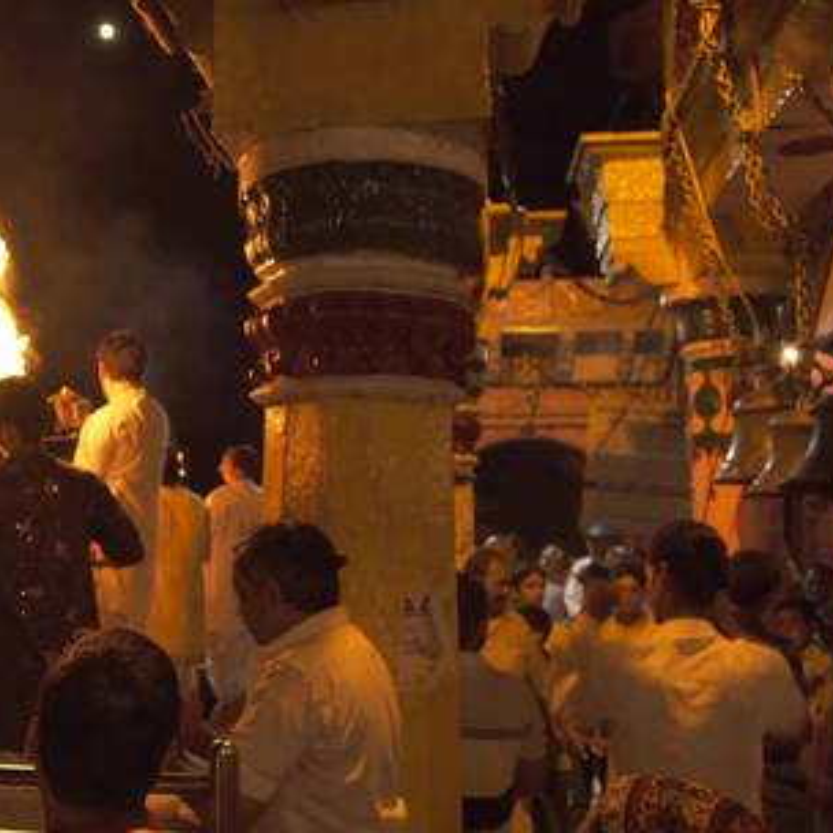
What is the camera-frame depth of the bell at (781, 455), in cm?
594.5
